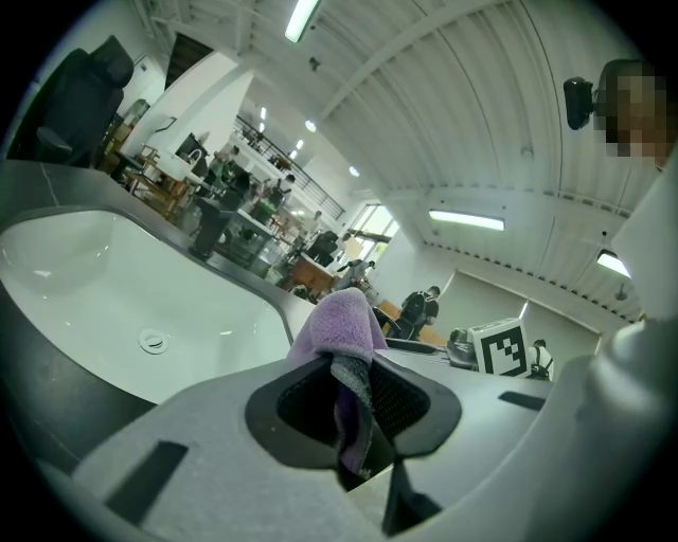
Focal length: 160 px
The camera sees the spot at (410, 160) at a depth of 212.3 cm.
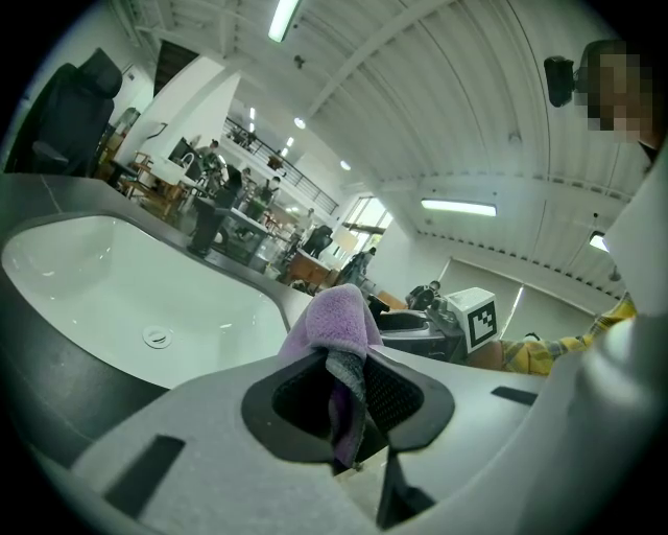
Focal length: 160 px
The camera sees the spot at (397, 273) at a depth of 417.8 cm.
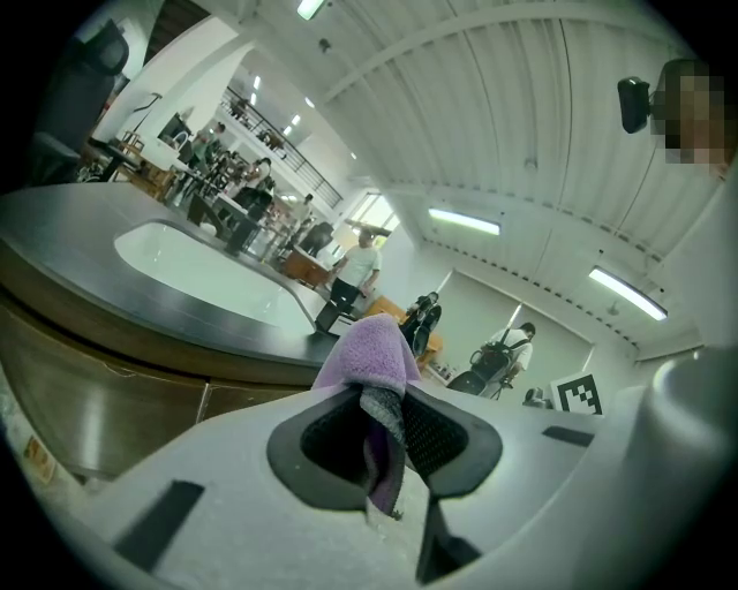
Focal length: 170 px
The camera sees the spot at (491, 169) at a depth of 161.6 cm.
